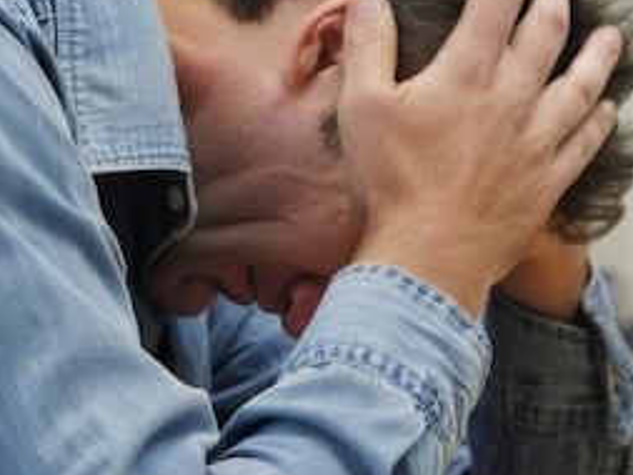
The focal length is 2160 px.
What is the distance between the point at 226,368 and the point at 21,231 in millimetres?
570

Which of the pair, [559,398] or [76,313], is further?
[559,398]

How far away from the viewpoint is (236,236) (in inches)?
48.0

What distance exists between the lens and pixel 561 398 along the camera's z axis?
136 cm

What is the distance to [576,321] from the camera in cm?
138

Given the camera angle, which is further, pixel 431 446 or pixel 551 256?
pixel 551 256

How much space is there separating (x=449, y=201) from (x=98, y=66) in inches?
7.4

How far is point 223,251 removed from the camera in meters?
1.22

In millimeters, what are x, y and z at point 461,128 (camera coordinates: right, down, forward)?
(75, -56, 1117)

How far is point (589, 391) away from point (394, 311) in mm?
363

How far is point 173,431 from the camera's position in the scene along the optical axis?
3.21ft

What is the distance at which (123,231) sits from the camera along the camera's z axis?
3.85ft

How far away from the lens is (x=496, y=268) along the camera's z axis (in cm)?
110

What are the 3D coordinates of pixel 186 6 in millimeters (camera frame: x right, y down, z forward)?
(-72, -128, 1207)

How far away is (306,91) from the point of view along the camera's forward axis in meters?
1.16

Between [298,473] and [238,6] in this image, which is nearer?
[298,473]

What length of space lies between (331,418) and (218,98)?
0.86 ft

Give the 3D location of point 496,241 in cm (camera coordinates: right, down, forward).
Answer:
(9, 0, 110)

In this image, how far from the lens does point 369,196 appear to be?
43.6 inches

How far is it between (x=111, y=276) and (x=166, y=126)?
13 centimetres

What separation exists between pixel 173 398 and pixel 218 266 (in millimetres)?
266
